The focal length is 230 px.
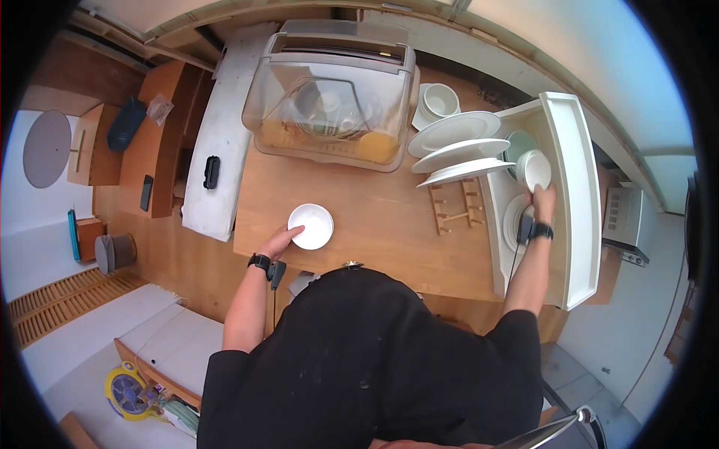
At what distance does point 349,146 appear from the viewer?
57.6cm

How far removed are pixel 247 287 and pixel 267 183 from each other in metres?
0.325

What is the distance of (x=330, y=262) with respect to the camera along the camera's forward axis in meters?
0.667

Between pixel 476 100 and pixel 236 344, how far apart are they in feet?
2.953

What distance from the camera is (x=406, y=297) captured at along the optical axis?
0.419 m

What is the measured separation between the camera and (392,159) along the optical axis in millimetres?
495

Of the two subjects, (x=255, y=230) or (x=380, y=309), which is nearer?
(x=380, y=309)

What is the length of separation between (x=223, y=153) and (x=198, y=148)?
13.4 cm

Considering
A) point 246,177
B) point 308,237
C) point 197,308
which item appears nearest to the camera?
point 308,237

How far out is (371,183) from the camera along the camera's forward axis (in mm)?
632

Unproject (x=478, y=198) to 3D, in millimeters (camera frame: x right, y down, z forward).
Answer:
(384, -87, 620)

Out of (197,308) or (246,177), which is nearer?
(246,177)

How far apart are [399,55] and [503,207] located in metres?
0.533

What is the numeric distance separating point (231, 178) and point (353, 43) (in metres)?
0.545

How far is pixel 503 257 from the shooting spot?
60.5cm

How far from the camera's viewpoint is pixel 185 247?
4.963ft

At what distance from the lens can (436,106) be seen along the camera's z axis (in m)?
0.545

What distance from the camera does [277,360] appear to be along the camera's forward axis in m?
0.260

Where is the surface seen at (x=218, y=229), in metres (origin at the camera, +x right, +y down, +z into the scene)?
(-0.444, 0.005, 0.679)

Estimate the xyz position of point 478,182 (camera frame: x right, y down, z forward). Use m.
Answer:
(0.393, -0.140, 0.628)

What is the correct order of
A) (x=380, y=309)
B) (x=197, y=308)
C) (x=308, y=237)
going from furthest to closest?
(x=197, y=308) → (x=308, y=237) → (x=380, y=309)

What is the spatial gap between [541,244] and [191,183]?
3.488 feet

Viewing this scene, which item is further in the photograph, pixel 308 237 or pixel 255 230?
pixel 255 230
